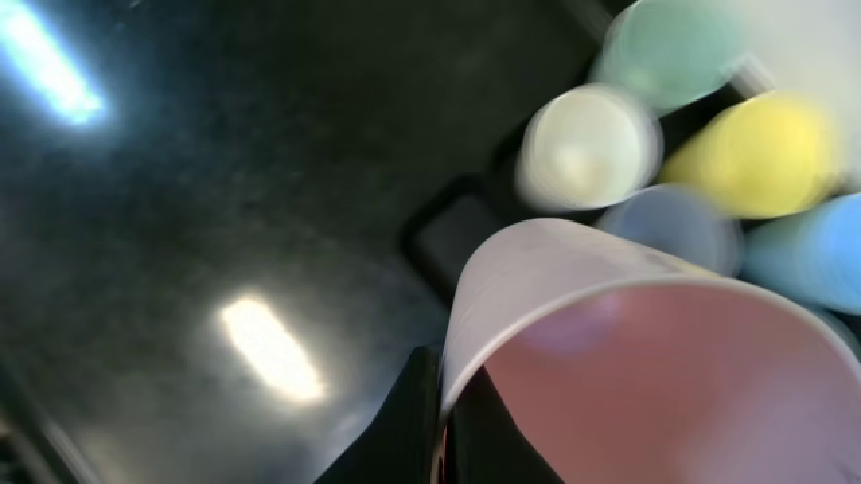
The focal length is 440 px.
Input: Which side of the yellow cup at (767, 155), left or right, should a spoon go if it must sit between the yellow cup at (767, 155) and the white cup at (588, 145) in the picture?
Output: left
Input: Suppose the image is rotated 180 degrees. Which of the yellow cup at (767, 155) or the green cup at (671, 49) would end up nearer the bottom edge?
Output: the green cup
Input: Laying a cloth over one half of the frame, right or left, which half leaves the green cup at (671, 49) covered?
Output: right
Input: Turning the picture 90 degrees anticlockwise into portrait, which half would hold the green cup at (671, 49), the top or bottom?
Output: top
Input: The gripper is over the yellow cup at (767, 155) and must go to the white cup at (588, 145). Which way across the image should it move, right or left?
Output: left
